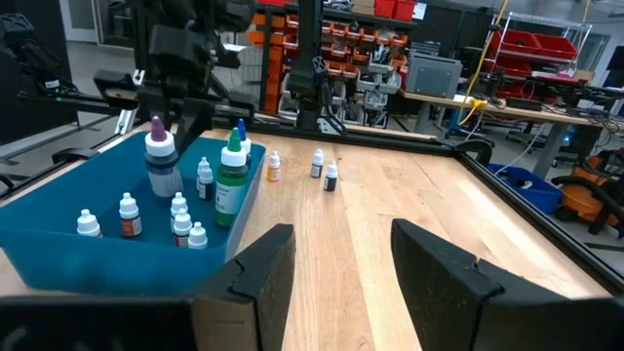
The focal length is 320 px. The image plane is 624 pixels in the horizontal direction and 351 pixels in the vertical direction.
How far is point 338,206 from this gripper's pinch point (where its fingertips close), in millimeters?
358

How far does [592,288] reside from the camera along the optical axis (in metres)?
0.367

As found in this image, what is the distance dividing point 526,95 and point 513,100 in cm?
137.4

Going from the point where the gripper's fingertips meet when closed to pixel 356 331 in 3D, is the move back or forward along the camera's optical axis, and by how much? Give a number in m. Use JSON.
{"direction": "forward", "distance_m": 0.159}

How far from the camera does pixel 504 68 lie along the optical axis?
3521 millimetres

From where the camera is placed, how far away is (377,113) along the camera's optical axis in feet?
7.734

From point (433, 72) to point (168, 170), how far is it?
2.152 metres

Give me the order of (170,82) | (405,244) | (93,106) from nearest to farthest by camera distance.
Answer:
(405,244), (170,82), (93,106)

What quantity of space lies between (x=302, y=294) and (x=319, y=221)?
13.3 cm

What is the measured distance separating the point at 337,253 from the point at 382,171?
0.292 meters

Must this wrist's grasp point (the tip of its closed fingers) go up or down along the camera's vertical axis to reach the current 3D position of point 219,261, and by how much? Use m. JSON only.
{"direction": "down", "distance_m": 0.047}

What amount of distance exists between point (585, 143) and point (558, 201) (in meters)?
1.675

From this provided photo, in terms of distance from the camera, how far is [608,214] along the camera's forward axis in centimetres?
221.0

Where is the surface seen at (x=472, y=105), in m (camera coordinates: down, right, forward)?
(-0.502, 1.110, 2.208)

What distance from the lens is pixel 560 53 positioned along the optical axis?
136.21 inches

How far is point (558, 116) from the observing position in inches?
89.74

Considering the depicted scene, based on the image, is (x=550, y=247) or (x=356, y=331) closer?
(x=356, y=331)

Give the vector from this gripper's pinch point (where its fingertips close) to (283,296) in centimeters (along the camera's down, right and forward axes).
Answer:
(1.3, -1.9, -2.7)

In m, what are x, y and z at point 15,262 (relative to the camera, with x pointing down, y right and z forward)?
(0.065, -0.228, 0.239)

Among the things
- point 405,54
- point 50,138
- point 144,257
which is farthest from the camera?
point 50,138

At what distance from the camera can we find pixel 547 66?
353.8 cm

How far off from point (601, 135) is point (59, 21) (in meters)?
5.285

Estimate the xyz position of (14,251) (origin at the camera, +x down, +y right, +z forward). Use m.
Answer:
(0.055, -0.222, 0.232)

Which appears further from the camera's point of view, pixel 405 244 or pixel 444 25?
pixel 444 25

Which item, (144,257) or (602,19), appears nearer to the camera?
(144,257)

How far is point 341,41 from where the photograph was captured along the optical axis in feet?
7.176

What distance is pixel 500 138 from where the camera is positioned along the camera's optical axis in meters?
3.998
